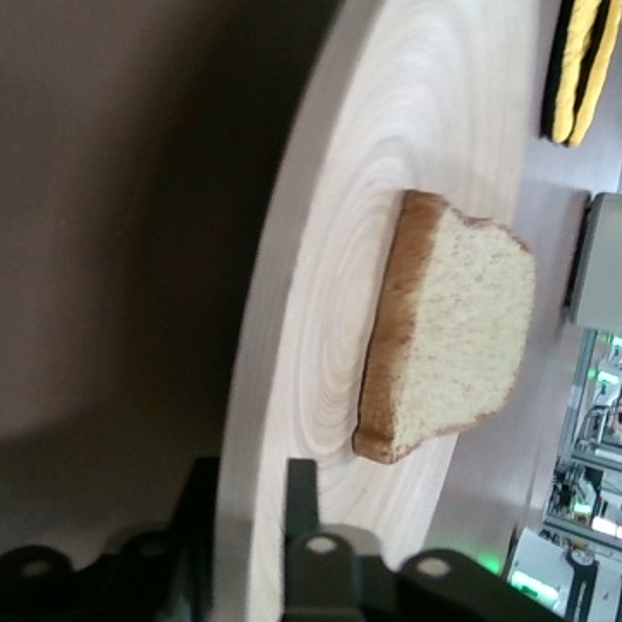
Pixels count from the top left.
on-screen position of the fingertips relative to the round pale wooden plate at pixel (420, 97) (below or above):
Below.
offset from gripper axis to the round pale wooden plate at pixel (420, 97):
0.056 m right; 0.120 m up.
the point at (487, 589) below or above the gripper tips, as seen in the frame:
Below.
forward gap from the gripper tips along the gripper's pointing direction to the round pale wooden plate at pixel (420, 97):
0.095 m.
